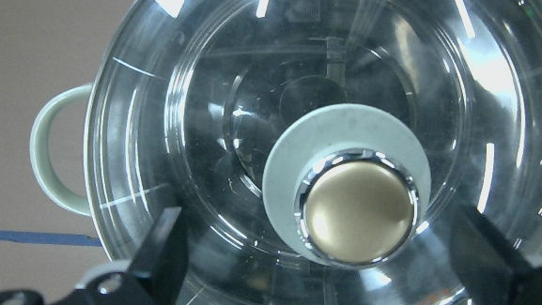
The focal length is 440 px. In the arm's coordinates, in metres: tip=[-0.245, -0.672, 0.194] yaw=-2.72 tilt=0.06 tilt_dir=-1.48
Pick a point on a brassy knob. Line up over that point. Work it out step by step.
Brassy knob: at (358, 213)
Going straight down, the gripper lands at: (317, 219)
Gap right in the picture ≈ 0.013 m
Gap up in the picture ≈ 0.005 m
Picture right, in the arm's axes = (cos(yaw), sin(yaw)) = (cos(-2.72), sin(-2.72)) = (-0.912, -0.409)
Picture up, in the arm's axes = (-sin(yaw), cos(yaw)) = (0.409, -0.912)
Move = gap right × picture right + gap up × picture up = 0.013 × (-0.912, -0.409) + 0.005 × (0.409, -0.912) = (-0.010, -0.010) m
Goal = tip + move = (-0.245, -0.672) + (-0.010, -0.010) = (-0.255, -0.682) m
Length of the move = √((-0.010)² + (-0.010)²) = 0.014 m
Lined up already (within 0.02 m)? 0.014 < 0.02, so yes
